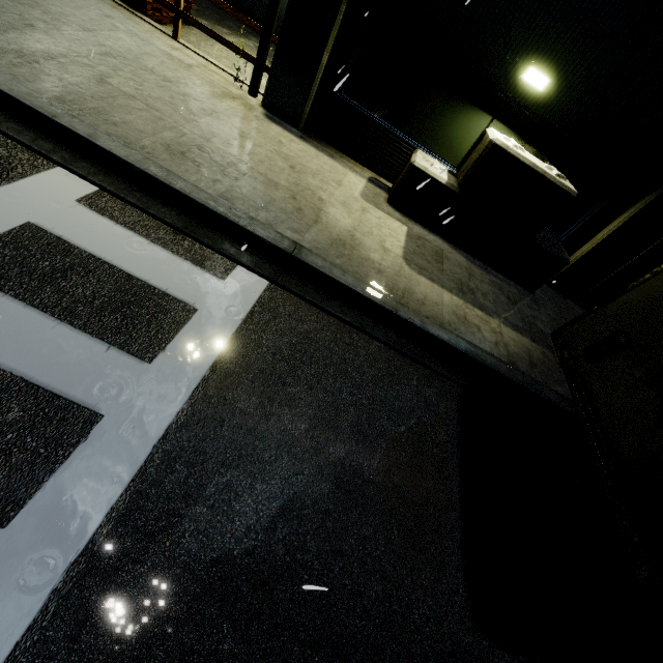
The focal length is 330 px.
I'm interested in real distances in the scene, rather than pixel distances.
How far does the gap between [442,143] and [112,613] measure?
8687mm

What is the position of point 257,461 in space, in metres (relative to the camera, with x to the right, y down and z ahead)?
(-0.65, 1.15, 2.93)

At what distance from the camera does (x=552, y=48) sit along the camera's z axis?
19.1 ft

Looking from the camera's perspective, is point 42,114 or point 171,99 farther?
point 171,99

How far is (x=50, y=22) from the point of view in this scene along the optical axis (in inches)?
218

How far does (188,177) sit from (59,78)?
2.36 m

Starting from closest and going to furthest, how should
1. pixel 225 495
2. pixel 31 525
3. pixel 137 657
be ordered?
pixel 137 657 → pixel 31 525 → pixel 225 495

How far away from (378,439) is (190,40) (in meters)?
10.5

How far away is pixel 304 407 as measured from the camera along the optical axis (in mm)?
3465

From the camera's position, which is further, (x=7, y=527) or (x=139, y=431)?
(x=139, y=431)

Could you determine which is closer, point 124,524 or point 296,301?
point 124,524

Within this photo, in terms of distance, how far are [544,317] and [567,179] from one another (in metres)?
2.78

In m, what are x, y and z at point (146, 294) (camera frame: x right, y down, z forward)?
(-1.93, -0.38, 3.47)

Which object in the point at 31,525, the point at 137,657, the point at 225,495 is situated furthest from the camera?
the point at 225,495

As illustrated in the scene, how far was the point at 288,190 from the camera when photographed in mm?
5582

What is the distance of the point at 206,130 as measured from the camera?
18.4ft

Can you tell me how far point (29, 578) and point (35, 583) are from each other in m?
0.05

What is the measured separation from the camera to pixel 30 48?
15.8 feet

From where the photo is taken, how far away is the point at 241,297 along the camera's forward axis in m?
4.02

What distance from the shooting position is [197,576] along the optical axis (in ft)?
7.50

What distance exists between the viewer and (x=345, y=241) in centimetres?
536

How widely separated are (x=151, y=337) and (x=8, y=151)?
9.78ft

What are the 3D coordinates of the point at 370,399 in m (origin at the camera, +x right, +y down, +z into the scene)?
(0.46, 0.80, 3.93)
